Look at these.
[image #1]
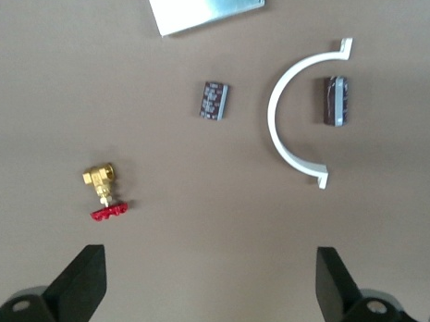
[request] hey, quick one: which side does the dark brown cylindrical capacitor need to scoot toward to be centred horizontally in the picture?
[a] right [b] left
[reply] b
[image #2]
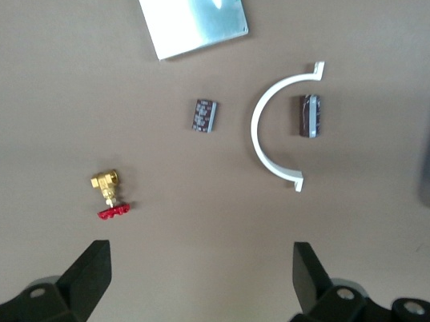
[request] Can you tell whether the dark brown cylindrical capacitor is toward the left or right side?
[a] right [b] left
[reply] a
